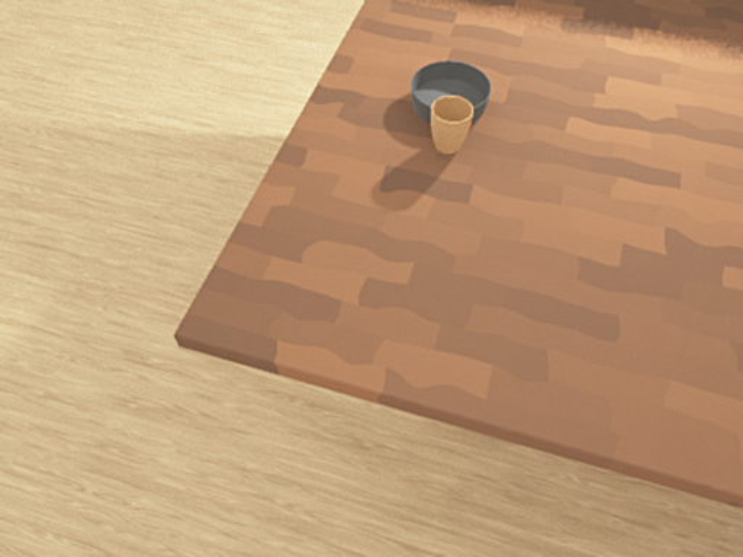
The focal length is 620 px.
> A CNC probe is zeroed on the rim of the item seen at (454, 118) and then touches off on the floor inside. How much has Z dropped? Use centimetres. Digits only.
5.8
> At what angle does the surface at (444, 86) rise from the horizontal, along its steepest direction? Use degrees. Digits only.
1
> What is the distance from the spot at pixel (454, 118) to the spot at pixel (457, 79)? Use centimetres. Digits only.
12.8
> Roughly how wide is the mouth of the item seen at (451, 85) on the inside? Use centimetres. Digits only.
11.8
